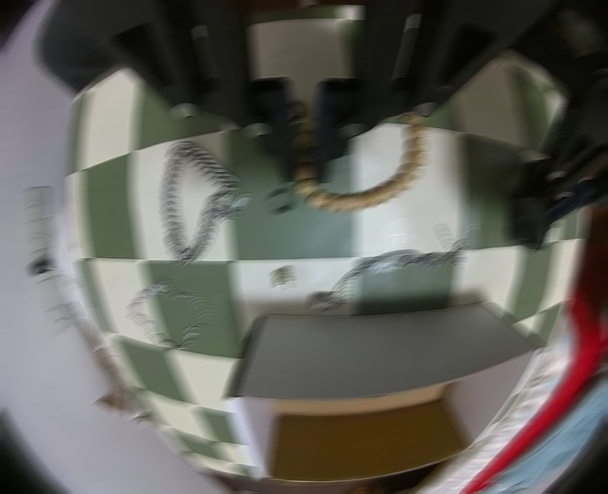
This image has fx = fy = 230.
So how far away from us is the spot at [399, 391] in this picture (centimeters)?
7.7

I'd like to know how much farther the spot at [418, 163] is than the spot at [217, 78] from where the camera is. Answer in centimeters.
6.4

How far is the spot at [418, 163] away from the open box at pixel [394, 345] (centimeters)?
10.1

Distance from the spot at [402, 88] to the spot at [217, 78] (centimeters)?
5.8

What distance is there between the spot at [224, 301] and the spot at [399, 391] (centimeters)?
11.2

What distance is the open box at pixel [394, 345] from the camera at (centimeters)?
11.0

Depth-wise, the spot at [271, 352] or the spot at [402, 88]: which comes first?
spot at [402, 88]

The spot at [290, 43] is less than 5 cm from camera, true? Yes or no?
No

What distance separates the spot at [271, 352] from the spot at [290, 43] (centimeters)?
17.7

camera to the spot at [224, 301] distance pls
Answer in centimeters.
13.8

